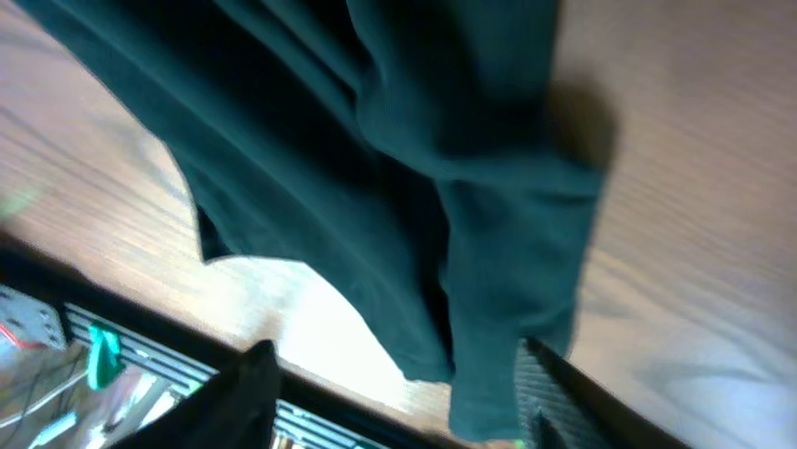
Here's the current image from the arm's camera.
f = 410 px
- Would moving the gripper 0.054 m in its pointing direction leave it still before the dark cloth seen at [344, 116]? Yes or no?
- yes
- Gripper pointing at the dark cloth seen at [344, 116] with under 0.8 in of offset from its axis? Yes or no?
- no
